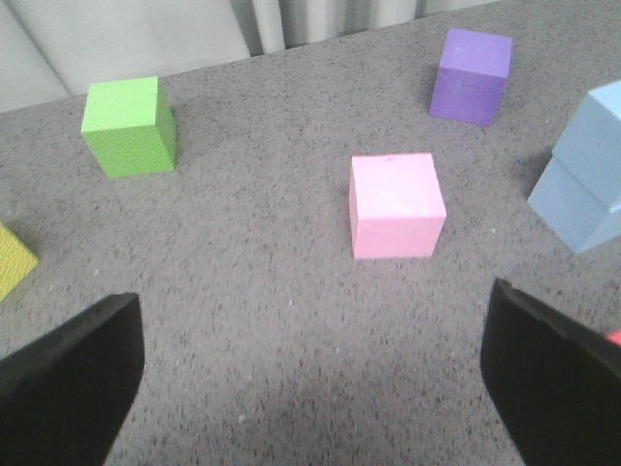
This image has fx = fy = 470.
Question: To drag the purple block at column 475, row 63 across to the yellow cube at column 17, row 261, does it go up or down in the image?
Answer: down

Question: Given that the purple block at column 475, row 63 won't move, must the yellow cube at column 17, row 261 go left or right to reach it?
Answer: right

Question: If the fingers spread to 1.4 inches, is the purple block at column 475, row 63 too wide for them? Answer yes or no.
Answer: Yes.

